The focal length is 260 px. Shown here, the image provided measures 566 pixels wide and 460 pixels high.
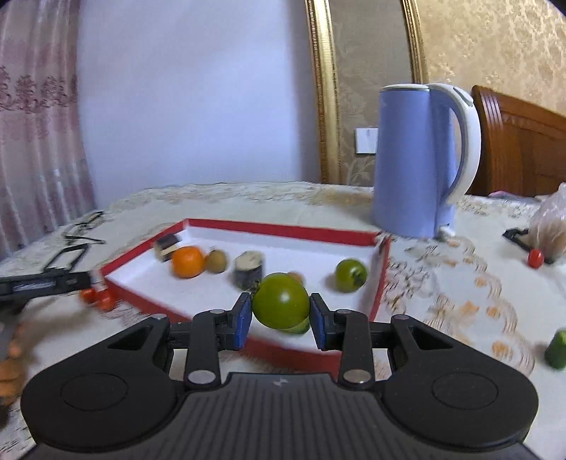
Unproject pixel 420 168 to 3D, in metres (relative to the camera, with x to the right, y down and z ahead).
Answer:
(0.199, -0.095, 0.329)

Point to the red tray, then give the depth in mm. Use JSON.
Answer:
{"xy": [283, 228], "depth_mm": 361}

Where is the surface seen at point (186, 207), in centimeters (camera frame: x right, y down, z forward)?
(-22.6, -7.0, 60.7)

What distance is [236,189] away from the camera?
2.281 ft

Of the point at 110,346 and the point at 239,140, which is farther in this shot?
the point at 239,140

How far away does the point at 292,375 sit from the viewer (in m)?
0.057

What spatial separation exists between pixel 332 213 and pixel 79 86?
1499mm

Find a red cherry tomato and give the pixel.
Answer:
(536,258)

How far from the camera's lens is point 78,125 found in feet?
3.362

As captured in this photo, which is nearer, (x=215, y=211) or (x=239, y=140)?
(x=215, y=211)

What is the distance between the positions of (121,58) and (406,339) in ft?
4.749

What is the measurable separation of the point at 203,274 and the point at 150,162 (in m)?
0.991

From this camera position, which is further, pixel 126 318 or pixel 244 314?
pixel 126 318

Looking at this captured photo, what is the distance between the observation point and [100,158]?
1111mm

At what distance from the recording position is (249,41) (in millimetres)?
826

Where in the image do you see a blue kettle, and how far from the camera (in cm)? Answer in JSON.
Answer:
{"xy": [417, 159], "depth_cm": 32.7}

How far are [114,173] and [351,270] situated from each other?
4.334ft

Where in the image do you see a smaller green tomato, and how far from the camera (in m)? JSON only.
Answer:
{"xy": [351, 275], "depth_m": 0.251}

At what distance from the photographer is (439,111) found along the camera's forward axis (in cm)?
28.9

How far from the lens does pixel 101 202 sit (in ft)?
3.988

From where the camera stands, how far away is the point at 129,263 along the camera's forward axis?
1.076 feet
